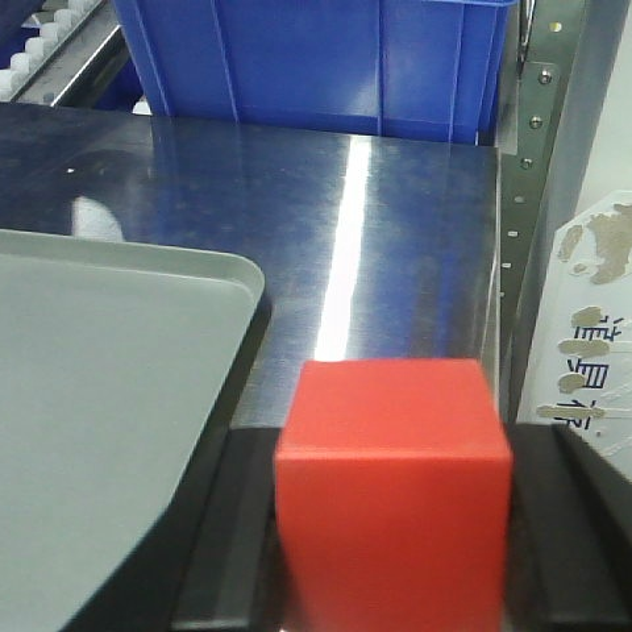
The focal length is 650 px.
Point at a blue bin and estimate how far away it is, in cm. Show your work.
Pixel: (406, 69)
Endpoints: (138, 71), (497, 71)
Size in pixels = 497 - 138 = 359 px
Real size ~ 31.5 cm
Depth = focal length * real size / size in pixels = 650 * 31.5 / 359 = 57.0 cm
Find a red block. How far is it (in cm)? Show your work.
Pixel: (394, 460)
Endpoints: (277, 495), (508, 495)
Size in pixels = 508 - 277 = 231 px
Real size ~ 3.2 cm
Depth = focal length * real size / size in pixels = 650 * 3.2 / 231 = 9.0 cm
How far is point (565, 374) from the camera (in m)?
0.983
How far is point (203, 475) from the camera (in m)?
0.096
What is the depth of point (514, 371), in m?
1.012
